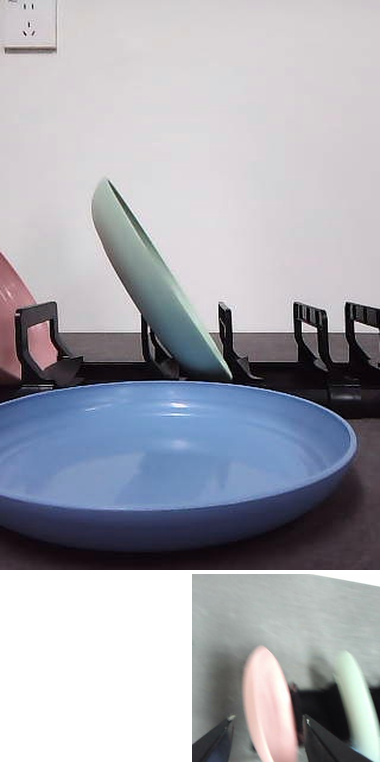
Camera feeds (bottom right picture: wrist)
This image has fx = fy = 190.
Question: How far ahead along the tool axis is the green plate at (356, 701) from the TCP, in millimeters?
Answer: 132 millimetres.

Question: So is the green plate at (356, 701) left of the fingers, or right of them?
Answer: Right.

